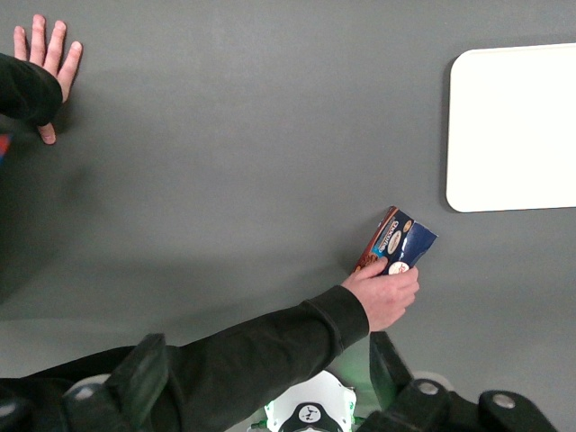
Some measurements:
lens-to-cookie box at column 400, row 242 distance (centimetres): 52.3
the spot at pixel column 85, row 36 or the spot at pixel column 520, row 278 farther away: spot at pixel column 520, row 278
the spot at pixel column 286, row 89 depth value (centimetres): 51.6
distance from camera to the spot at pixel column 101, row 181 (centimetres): 55.6
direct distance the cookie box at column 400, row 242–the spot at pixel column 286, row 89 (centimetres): 28.5
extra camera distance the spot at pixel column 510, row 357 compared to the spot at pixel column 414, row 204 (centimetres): 8.6
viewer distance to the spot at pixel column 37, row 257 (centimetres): 59.1
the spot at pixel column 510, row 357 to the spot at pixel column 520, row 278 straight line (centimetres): 16.9
